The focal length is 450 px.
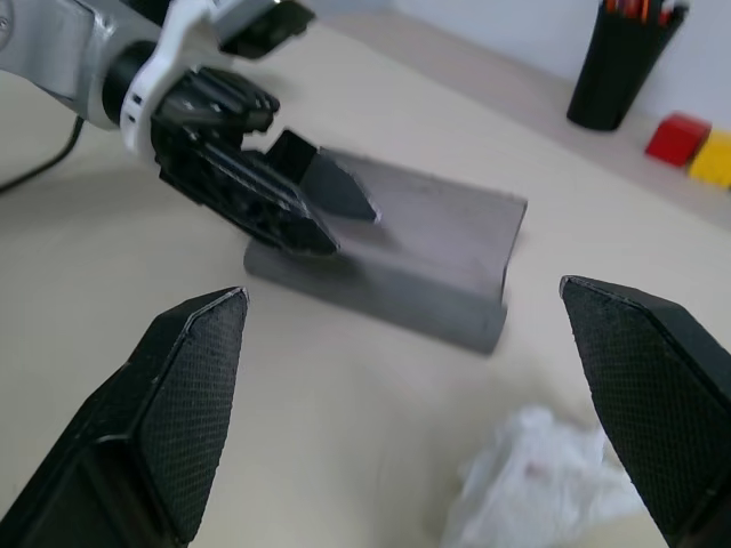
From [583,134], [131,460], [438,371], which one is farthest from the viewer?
[583,134]

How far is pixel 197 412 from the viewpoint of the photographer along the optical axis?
0.072 metres

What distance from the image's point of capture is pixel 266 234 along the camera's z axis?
21.6 centimetres

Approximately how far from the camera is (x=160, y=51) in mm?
209

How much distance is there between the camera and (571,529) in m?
0.178

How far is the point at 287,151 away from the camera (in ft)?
0.907

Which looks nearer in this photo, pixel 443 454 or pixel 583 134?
pixel 443 454

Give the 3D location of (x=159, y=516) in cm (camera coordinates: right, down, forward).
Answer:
(-2.8, 3.4, 6.2)

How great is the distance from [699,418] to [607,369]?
0.022 meters

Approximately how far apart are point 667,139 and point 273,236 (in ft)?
1.467

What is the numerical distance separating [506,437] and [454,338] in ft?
0.237

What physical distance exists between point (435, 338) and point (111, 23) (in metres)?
0.232

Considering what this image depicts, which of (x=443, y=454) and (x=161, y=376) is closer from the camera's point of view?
(x=161, y=376)

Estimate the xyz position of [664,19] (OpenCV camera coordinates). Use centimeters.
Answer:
(30.0, -25.1, 44.1)

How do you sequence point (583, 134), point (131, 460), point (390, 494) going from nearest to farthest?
1. point (131, 460)
2. point (390, 494)
3. point (583, 134)

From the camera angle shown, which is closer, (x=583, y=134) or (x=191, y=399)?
(x=191, y=399)

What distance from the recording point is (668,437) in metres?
0.066

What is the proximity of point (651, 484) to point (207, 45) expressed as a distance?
24.1 cm

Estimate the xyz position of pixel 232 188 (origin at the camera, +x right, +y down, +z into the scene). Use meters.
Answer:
(-0.059, -0.039, 0.209)

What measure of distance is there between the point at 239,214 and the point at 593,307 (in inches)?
6.56

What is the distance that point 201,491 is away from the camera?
0.073 metres

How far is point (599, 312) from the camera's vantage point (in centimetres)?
8.5

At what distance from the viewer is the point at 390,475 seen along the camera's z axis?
198 millimetres
